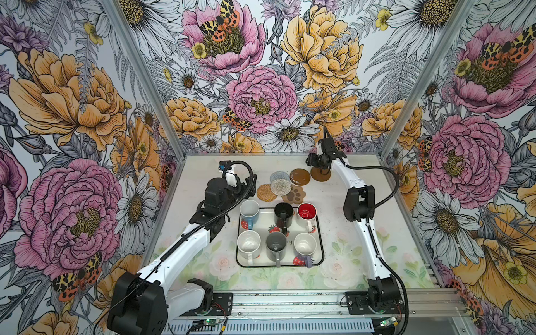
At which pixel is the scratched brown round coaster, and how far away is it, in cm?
(299, 177), 114.6 cm
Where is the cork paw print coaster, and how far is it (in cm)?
(296, 195), 106.0 cm
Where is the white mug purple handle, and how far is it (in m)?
(304, 244), 0.871 m
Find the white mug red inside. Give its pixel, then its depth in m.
(306, 212), 0.965 m
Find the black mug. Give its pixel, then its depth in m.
(283, 212), 0.935 m
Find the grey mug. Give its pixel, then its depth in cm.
(276, 242), 87.3 cm
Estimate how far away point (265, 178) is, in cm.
112.9
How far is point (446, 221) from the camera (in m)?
0.829
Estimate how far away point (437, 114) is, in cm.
88.3
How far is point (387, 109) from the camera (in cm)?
107.2
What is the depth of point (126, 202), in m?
0.818
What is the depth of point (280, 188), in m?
1.078
